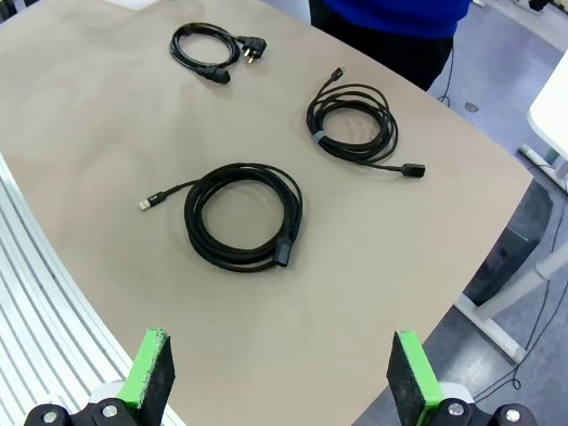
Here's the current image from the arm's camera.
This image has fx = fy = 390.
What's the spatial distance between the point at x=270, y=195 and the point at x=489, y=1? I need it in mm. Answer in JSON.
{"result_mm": 3328}
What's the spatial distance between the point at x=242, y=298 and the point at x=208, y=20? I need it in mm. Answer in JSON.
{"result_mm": 573}
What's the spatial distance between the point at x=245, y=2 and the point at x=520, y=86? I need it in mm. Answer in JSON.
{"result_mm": 2037}
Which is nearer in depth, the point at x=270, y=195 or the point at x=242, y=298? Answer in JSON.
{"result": "point at x=242, y=298"}
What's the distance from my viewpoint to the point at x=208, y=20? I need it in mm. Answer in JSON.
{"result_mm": 717}
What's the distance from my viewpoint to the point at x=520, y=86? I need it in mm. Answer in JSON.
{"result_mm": 2041}
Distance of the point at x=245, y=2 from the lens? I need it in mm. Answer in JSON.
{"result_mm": 756}
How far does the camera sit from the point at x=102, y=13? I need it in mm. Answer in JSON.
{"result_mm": 756}
